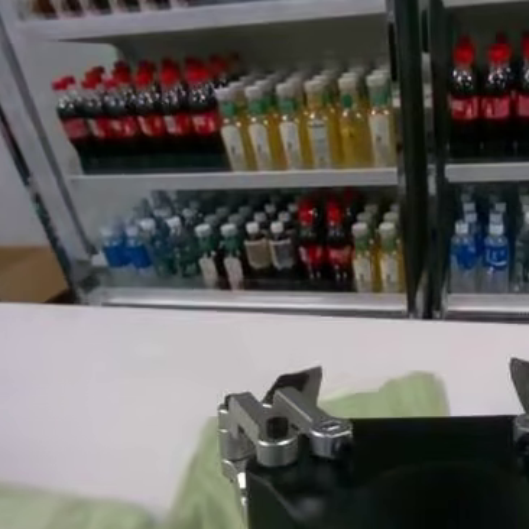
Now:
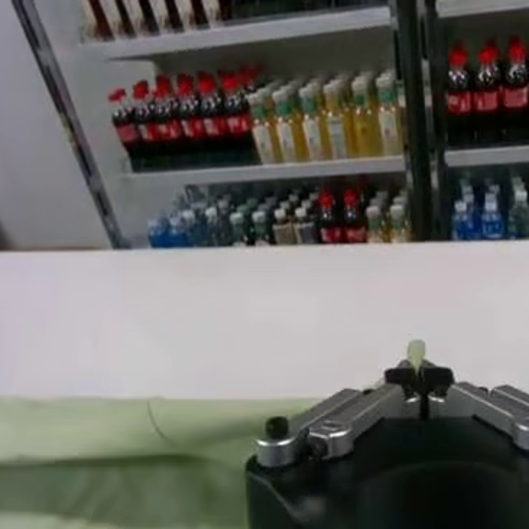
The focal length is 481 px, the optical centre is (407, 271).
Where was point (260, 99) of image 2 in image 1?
[231, 94]
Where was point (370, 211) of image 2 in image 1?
[357, 229]
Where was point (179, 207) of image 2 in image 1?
[140, 214]
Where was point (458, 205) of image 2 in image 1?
[459, 227]
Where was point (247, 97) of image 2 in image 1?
[216, 92]
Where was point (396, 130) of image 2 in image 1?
[389, 138]
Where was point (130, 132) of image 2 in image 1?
[79, 127]
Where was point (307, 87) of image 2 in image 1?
[286, 83]
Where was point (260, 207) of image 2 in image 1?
[231, 218]
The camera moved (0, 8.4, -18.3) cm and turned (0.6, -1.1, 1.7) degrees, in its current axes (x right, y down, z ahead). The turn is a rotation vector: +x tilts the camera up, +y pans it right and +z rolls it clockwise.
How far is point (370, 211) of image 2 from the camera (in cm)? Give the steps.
Match in image 1: (357, 229)
Lens distortion: small
With the camera's turn undone = (357, 229) rotated by (-0.6, 1.1, -1.7) degrees = (365, 236)
Parallax in y = 236 - 211 = 25 px
Pixels from centre = 236 - 271 = -35 px
Depth = (focal length * move down - pixels from centre * move ahead) / parallax = (481 * 8.4 - (-35) * (-18.3)) / 25 = (4040.4 - 640.5) / 25 = 3399.9 / 25 = 136.0 cm
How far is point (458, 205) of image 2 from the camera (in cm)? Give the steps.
Match in image 1: (459, 227)
Lens distortion: small
With the camera's turn undone = (459, 227) rotated by (-0.6, 1.1, -1.7) degrees = (467, 230)
Parallax in y = 230 - 205 = 25 px
Pixels from centre = 230 - 271 = -41 px
Depth = (focal length * move down - pixels from centre * move ahead) / parallax = (481 * 8.4 - (-41) * (-18.3)) / 25 = (4040.4 - 750.3) / 25 = 3290.1 / 25 = 131.6 cm
